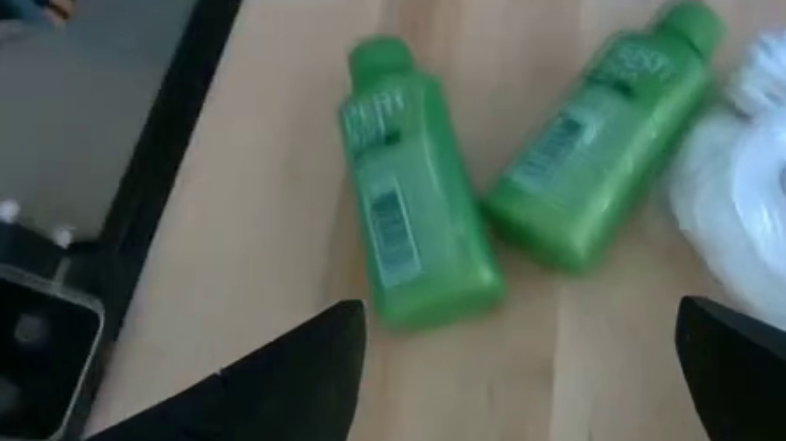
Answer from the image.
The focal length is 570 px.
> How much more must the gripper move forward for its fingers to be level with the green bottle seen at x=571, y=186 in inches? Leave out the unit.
2.2
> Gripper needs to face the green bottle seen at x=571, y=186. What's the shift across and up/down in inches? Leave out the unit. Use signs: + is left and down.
(-0.6, -0.5)
